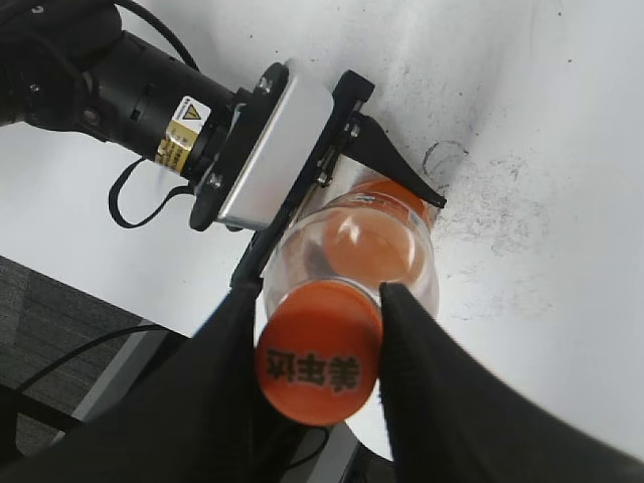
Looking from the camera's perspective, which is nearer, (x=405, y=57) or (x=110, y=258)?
(x=405, y=57)

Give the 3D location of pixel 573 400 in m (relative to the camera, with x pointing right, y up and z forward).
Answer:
(0.167, -0.120, 0.335)

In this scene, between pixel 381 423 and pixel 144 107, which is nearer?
pixel 144 107

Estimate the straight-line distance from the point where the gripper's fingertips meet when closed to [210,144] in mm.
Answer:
153

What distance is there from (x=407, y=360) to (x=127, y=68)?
0.701ft

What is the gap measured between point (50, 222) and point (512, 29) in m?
0.363

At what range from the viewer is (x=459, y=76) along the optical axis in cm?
31.6

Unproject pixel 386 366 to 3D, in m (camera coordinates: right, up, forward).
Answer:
(0.014, -0.032, 0.111)

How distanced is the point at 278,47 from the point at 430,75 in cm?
10.4

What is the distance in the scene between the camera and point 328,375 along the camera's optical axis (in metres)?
0.107

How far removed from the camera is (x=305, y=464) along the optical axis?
778 mm

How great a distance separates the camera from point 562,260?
0.322 metres

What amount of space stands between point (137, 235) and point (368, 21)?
229mm

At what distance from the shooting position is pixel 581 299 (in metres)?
0.323

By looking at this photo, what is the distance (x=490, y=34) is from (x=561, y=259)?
0.150 metres

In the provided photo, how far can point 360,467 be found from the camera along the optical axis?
1.039 meters

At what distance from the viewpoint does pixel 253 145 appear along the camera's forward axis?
198 millimetres

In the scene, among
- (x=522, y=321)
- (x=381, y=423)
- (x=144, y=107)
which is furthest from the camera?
(x=381, y=423)

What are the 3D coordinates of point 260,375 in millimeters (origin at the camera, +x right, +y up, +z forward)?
(-14, -34, 108)

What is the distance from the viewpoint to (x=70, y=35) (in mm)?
231

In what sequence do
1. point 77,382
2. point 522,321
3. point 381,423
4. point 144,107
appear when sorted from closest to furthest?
point 144,107, point 522,321, point 381,423, point 77,382

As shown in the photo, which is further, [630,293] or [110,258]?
[110,258]

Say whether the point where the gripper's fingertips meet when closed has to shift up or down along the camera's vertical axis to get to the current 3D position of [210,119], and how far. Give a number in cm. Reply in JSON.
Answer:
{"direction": "up", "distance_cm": 7.7}

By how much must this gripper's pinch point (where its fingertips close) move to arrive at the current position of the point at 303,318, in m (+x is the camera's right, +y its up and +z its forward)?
(-0.003, 0.004, -0.012)

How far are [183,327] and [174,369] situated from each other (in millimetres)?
320

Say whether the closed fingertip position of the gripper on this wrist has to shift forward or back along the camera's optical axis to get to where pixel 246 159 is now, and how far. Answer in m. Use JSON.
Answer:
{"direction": "forward", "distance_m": 0.077}

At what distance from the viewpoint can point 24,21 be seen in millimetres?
219
